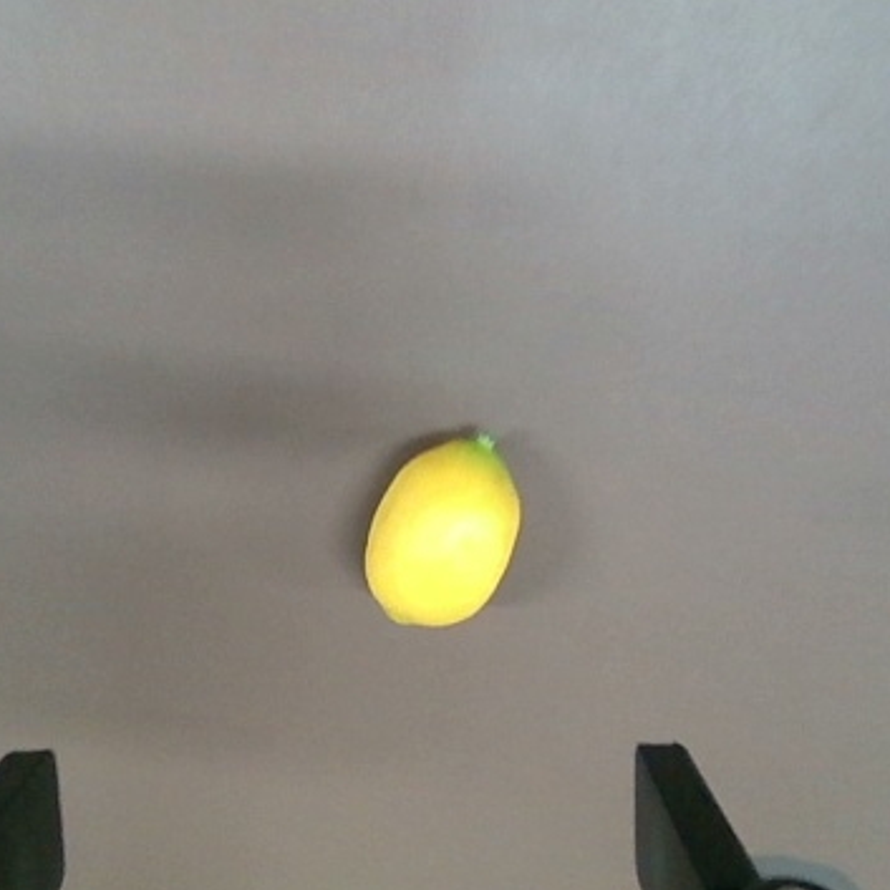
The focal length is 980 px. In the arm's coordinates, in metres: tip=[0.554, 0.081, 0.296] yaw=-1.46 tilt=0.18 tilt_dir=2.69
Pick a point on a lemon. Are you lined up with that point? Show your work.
Lemon: at (445, 533)
Where the gripper would land: (449, 361)
Error right in the picture ≈ 0.002 m
Error up in the picture ≈ -0.056 m
Picture right, in the arm's axes = (cos(yaw), sin(yaw)) = (cos(-1.46), sin(-1.46)) = (0.111, -0.994)
Picture up, in the arm's axes = (-sin(yaw), cos(yaw)) = (0.994, 0.111)
Move = error right × picture right + error up × picture up = 0.002 × (0.111, -0.994) + (-0.056) × (0.994, 0.111) = (-0.055, -0.008) m
New position = tip + move = (0.554, 0.081) + (-0.055, -0.008) = (0.499, 0.073) m
Distance to move = √((-0.055)² + (-0.008)²) = 0.056 m
Lined up (within 0.02 m)? 0.056 ≥ 0.02, so no
